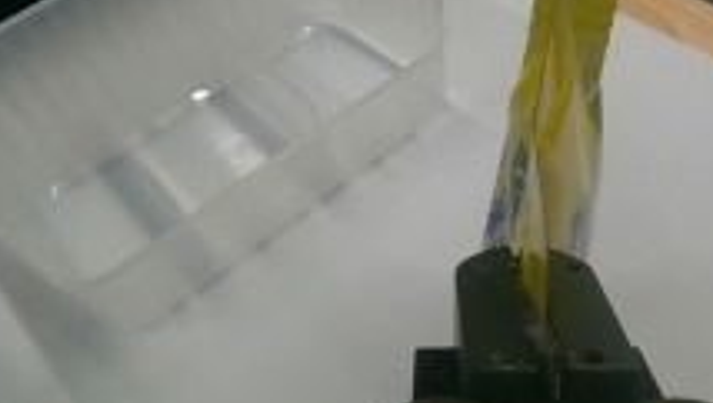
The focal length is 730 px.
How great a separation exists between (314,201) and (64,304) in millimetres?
135

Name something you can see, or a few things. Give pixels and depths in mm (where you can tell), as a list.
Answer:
- pouch (558, 118)
- tub (201, 148): 436 mm

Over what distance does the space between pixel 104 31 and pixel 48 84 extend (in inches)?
1.60

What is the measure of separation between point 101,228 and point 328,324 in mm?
150

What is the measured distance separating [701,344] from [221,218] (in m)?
0.22

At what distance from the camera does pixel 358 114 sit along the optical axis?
358 mm

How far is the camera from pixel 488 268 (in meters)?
0.11

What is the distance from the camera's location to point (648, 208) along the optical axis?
1.102 ft

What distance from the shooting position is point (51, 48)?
0.40 metres

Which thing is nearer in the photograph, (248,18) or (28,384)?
(28,384)

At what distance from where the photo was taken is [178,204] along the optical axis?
41.2 cm

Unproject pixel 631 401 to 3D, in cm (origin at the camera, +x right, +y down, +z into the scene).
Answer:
(3.0, 2.2, 7.4)

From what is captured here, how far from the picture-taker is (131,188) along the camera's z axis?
1.400 feet

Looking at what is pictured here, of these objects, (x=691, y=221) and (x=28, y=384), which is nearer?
(x=691, y=221)

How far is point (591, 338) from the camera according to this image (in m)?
0.08

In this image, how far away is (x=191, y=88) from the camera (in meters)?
0.46

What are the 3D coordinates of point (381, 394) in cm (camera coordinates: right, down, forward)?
(1.1, 8.3, 30.7)

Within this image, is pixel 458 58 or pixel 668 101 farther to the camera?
pixel 458 58
